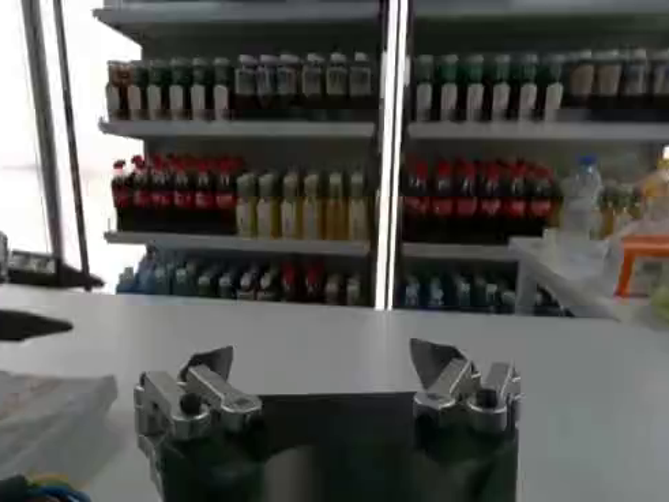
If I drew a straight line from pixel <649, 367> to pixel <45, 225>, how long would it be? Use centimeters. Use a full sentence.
From pixel <649, 367> to pixel <45, 225> it is 246.7 cm.
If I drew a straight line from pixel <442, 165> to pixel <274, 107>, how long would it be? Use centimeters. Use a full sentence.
From pixel <442, 165> to pixel <274, 107> it is 55.5 cm.
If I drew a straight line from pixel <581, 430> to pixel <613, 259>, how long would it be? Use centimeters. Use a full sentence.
From pixel <581, 430> to pixel <613, 259> it is 51.6 cm.
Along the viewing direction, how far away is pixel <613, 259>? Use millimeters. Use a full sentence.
Pixel <613, 259> sits 821 mm from the camera.
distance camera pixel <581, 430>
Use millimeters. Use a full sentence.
Pixel <581, 430> sits 409 mm from the camera.
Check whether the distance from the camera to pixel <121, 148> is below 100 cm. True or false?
False.
